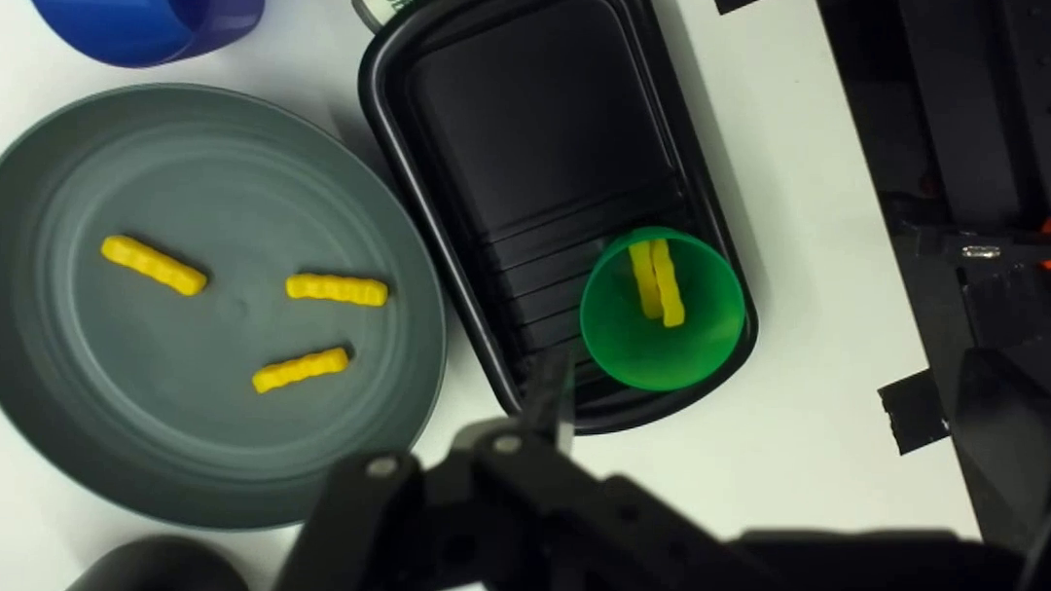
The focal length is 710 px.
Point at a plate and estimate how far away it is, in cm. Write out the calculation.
Pixel: (217, 326)
Edges: (222, 90), (222, 529)
Span in pixels = 529 − 90 = 439 px
Real span ≈ 25.1 cm
Distance = focal length × real span ÷ span in pixels = 710 × 25.1 ÷ 439 = 40.6 cm
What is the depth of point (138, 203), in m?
0.394
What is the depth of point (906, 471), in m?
0.457
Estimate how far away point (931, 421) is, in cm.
44.8
